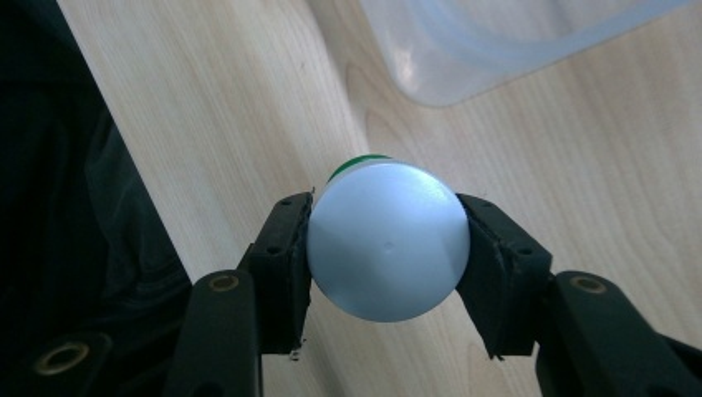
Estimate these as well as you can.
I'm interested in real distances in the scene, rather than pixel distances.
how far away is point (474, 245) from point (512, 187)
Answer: Approx. 5.3 in
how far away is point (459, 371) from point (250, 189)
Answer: Approx. 6.3 in
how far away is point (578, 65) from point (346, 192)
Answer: Approx. 7.4 in
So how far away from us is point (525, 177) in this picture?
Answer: Approx. 8.0 in
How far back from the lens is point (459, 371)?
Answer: Approx. 8.3 in
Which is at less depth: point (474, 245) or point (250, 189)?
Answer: Point (474, 245)
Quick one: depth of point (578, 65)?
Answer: Approx. 7.9 in
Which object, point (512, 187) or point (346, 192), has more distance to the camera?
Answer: Point (512, 187)
